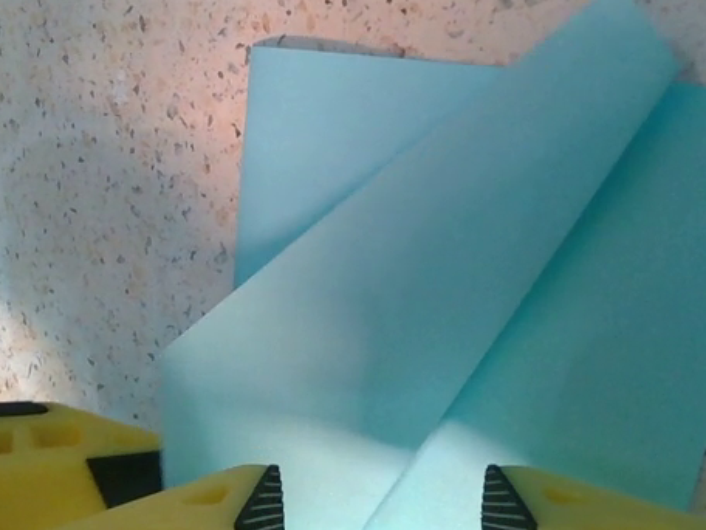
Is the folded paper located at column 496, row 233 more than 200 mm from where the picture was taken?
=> no
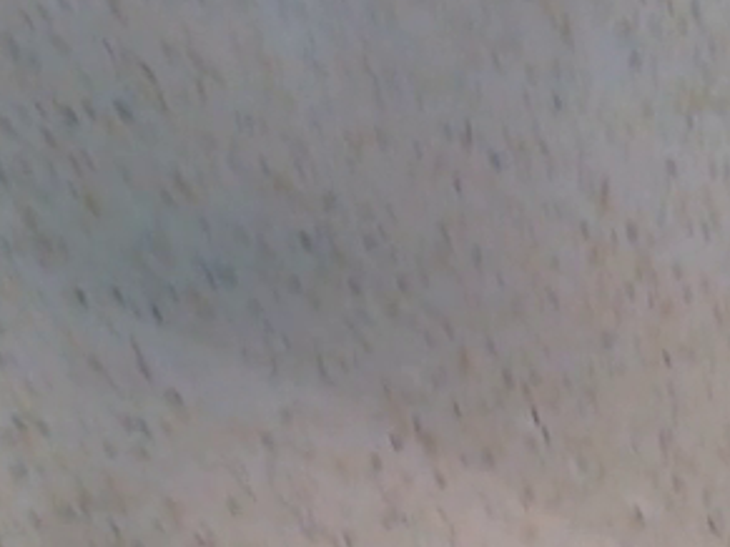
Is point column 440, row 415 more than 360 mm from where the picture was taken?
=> no
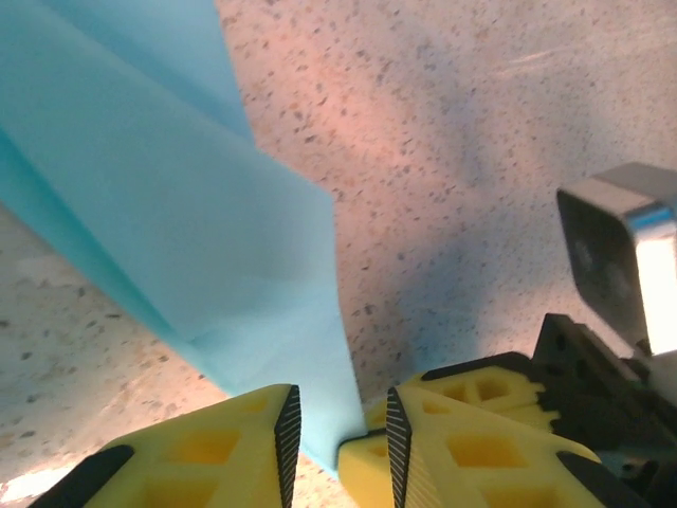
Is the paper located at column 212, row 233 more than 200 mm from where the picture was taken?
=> no
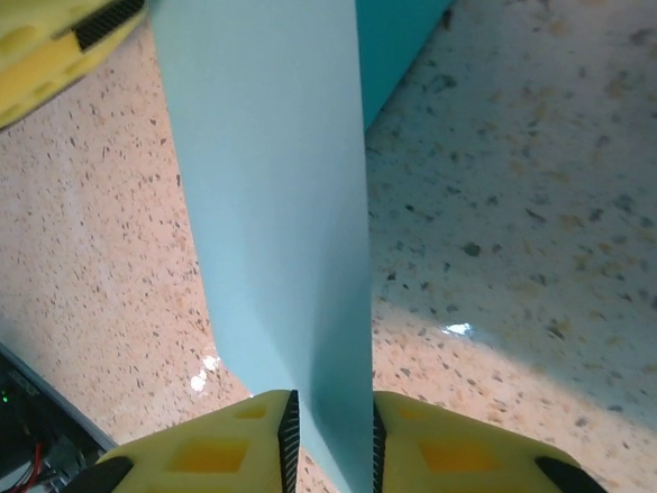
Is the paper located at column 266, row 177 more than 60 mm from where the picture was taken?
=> yes
